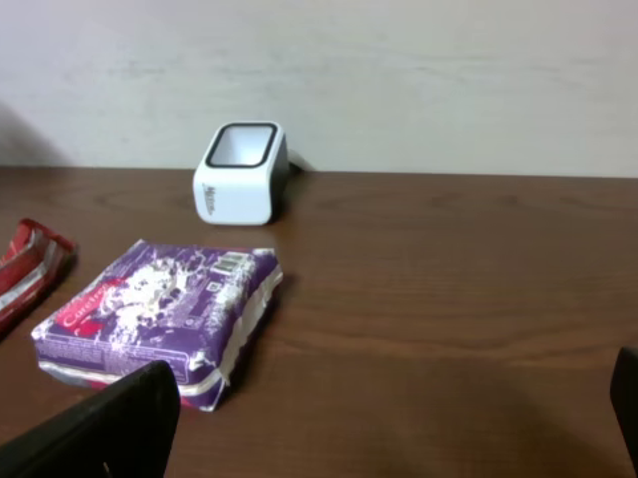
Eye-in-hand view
Q1. After turning the printed photo 360 degrees, which side of the purple packet near [157, 312] is the red wrapper near [3, 287] on, left or right?
A1. left

Q2. When the purple packet near [157, 312] and the red wrapper near [3, 287] are slid together sideways, which edge of the red wrapper near [3, 287] makes contact, right or left?
A2. right

